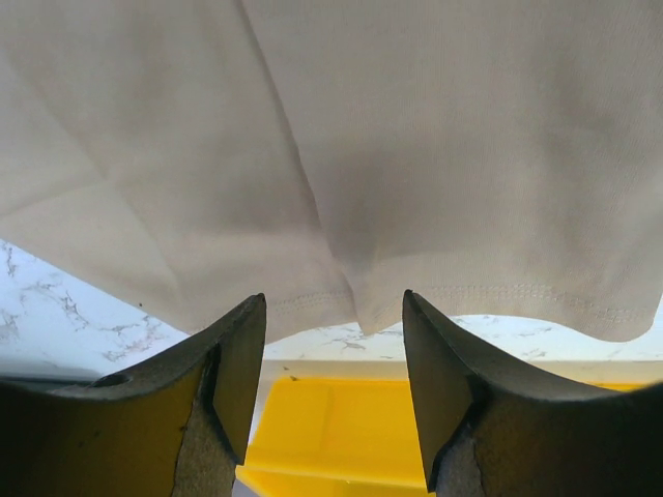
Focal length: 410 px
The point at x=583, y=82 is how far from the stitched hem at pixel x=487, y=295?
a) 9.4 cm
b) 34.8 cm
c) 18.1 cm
a
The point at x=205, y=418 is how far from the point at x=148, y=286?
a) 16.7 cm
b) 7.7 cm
a
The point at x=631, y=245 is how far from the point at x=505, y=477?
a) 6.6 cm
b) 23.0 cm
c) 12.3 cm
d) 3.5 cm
c
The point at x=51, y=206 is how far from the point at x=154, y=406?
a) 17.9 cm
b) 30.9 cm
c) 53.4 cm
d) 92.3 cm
a
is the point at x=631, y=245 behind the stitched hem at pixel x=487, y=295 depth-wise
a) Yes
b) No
b
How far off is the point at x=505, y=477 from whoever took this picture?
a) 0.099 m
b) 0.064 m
b
